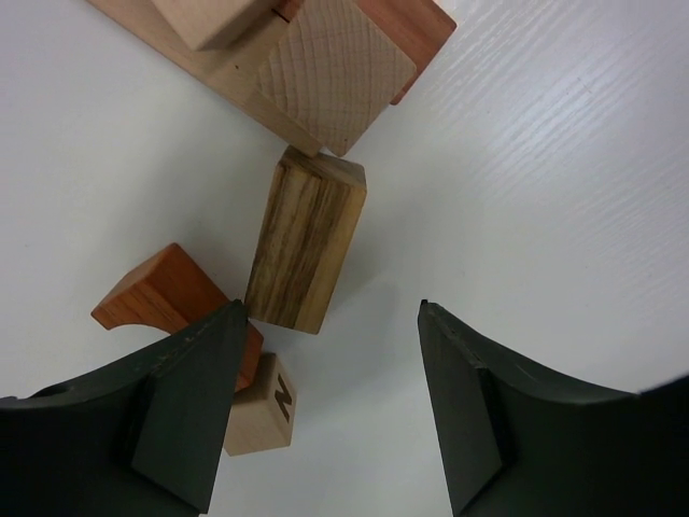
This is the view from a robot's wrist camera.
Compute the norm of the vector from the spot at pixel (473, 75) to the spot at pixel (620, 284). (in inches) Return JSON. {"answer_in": 4.4}
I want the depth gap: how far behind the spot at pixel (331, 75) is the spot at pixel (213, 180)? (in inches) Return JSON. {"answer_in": 2.3}
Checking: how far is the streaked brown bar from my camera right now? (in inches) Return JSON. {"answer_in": 5.5}
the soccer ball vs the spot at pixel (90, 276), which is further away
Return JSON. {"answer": null}
